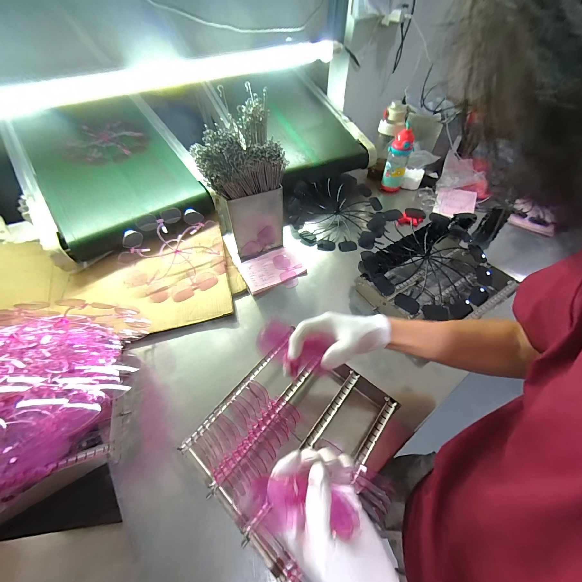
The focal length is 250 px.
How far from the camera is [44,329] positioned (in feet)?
1.496

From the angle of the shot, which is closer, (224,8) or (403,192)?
(224,8)

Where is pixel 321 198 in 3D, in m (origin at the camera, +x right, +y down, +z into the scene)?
(0.106, -0.326, 0.884)

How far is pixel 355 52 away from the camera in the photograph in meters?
0.939

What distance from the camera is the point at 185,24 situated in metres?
0.557

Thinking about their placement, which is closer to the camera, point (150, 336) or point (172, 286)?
point (150, 336)

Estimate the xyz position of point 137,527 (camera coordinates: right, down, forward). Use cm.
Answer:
(-25.2, 38.8, 41.3)

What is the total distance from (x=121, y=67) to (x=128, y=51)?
0.520ft

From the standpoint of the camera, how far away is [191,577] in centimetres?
38.0

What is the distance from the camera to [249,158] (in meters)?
0.512

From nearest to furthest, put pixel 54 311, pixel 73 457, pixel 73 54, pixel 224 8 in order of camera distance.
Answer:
pixel 73 457 → pixel 224 8 → pixel 54 311 → pixel 73 54

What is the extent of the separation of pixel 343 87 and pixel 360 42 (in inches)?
5.84

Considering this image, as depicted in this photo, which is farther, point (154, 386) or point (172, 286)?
point (172, 286)

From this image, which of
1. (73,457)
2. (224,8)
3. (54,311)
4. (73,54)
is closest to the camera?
(73,457)

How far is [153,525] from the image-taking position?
0.418m

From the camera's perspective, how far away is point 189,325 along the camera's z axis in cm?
62.0

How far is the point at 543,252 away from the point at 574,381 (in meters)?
2.065

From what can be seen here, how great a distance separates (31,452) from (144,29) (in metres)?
0.904

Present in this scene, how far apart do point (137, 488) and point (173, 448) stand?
76 mm

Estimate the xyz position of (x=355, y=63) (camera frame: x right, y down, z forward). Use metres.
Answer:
(0.252, -0.885, 0.977)

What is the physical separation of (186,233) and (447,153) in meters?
1.098

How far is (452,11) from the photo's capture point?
0.924 metres

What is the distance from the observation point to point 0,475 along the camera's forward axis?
0.377 meters
